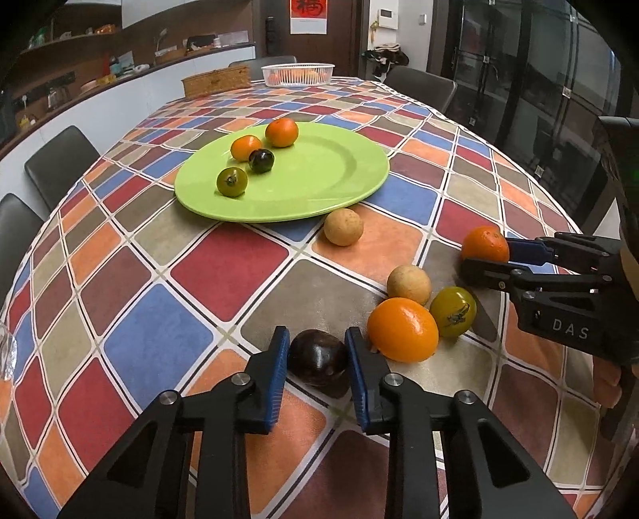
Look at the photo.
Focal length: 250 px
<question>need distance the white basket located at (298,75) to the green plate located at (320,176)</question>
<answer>68.1 centimeters</answer>
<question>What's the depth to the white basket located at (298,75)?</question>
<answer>61.9 centimeters</answer>
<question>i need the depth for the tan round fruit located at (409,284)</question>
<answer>12.7 centimeters</answer>
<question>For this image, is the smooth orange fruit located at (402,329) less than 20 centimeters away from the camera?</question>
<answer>yep</answer>
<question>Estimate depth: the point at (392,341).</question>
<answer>10.5 centimeters</answer>
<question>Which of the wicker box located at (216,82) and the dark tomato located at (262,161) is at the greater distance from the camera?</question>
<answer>the wicker box</answer>
